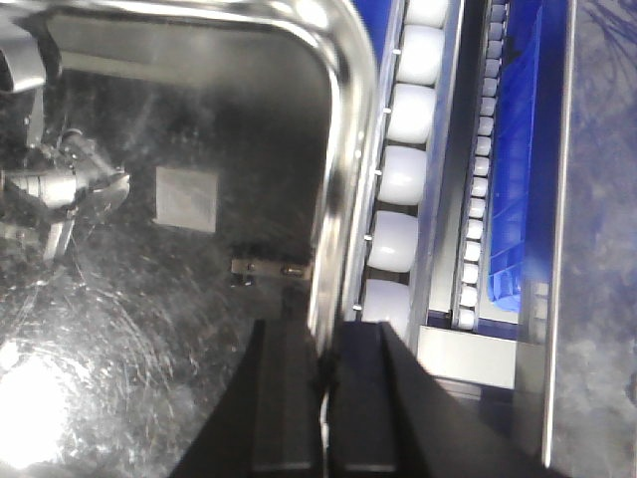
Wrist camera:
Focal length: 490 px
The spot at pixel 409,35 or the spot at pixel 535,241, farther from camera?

The spot at pixel 409,35 is further away.

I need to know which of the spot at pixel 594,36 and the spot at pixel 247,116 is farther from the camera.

I'd go with the spot at pixel 594,36.

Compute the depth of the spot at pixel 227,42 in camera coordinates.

7.2 inches or so.

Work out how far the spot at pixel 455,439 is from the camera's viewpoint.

Around 2.8 inches.

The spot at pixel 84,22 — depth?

Looks like 7.5 inches.

